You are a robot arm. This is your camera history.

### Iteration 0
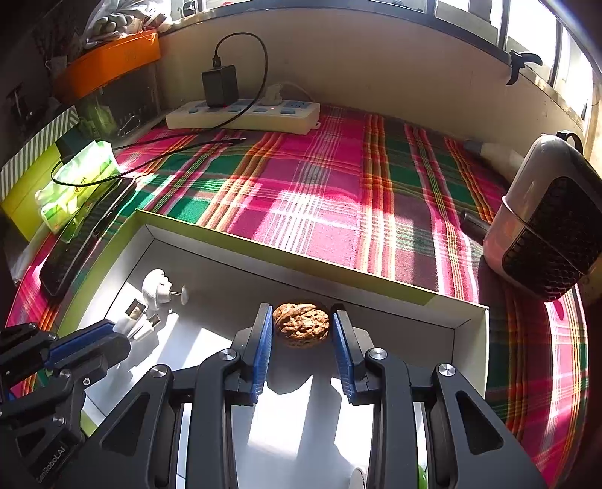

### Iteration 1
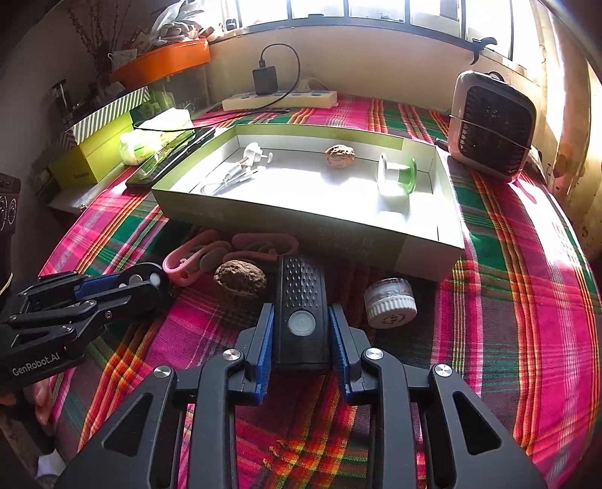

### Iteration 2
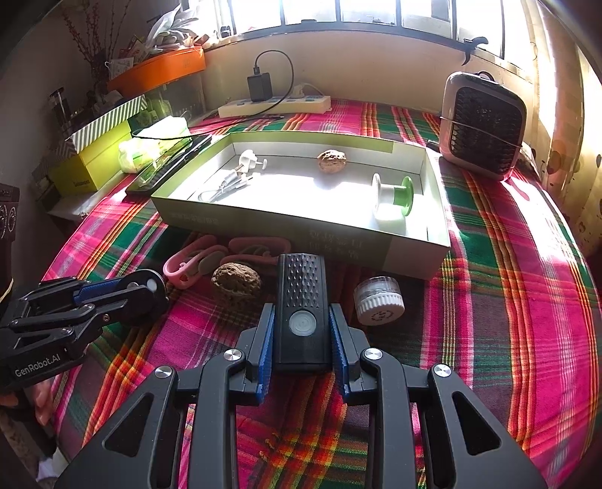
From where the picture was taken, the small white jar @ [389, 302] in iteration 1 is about eleven centimetres away.
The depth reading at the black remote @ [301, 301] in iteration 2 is eleven centimetres.
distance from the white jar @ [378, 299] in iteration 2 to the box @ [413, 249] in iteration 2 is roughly four centimetres
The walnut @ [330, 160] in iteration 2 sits twenty-two centimetres from the camera.
